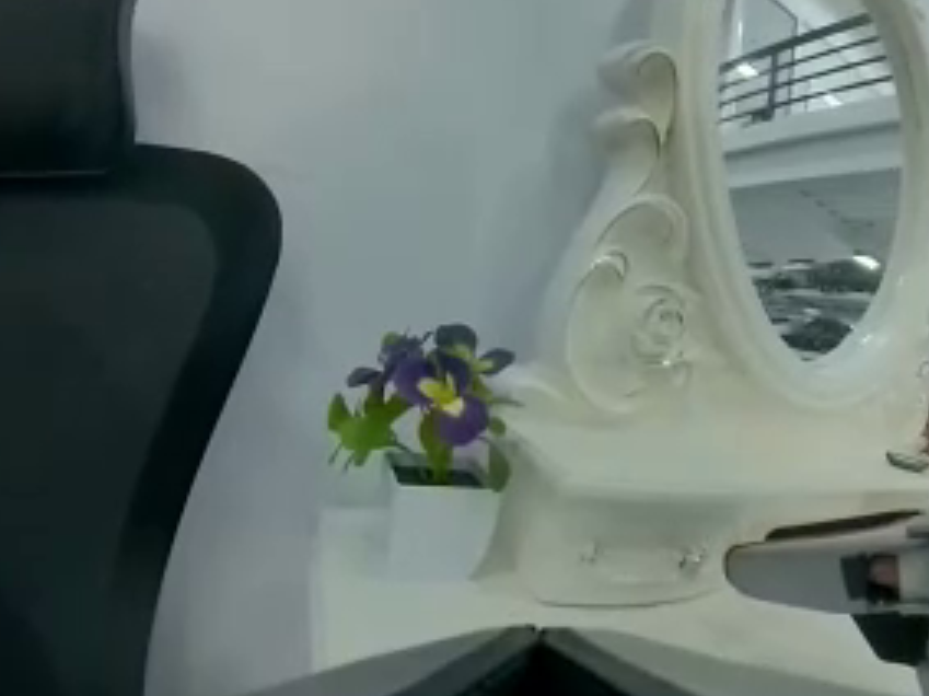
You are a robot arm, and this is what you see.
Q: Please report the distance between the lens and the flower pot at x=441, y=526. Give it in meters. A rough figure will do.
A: 0.28 meters
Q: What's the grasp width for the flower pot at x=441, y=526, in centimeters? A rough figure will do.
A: 6 centimeters
